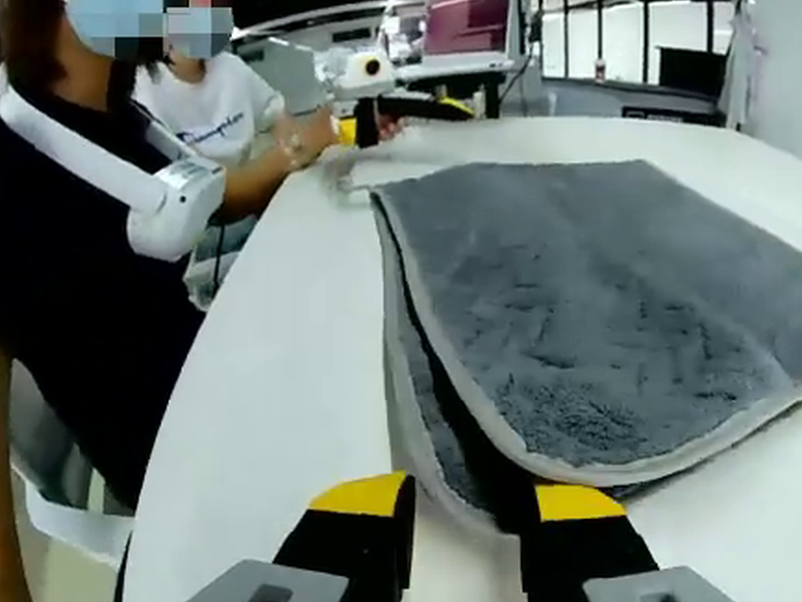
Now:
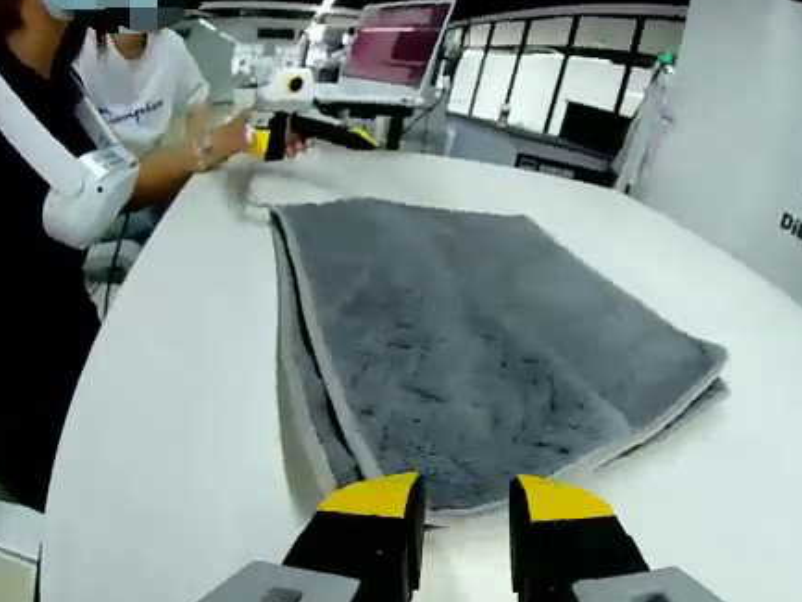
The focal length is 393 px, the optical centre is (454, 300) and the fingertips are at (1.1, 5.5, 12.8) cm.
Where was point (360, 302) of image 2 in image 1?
[469, 269]
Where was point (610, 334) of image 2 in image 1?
[751, 276]
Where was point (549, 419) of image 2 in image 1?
[706, 368]
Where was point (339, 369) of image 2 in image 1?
[452, 335]
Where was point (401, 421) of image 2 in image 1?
[526, 390]
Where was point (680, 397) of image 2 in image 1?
out of view
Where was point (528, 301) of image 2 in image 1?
[660, 246]
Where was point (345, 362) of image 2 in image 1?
[457, 327]
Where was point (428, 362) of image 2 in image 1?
[554, 323]
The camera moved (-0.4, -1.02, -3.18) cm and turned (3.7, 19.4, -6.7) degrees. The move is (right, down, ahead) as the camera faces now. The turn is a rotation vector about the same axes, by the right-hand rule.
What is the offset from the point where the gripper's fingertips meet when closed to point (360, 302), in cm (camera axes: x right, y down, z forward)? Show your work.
Same point in image 1: (469, 269)
Lens distortion: too large to triangulate
Estimated depth ≈ 27.0 cm
Right of the camera ≈ -6.6 cm
Down from the camera ≈ 0.2 cm
Offset = (right, down, depth) - fingertips = (-6.6, 0.2, 27.0) - (1.1, 5.5, 12.8) = (-7.7, -5.3, 14.2) cm
Would closing now pinch that exact spot? no
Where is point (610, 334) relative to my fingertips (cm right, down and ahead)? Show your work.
Same point in image 1: (751, 276)
Lens distortion: too large to triangulate
Estimated depth ≈ 31.0 cm
Right of the camera ≈ 13.0 cm
Down from the camera ≈ 2.8 cm
Offset = (right, down, depth) - fingertips = (13.0, 2.8, 31.0) - (1.1, 5.5, 12.8) = (11.9, -2.7, 18.2) cm
Would closing now pinch that exact spot? no
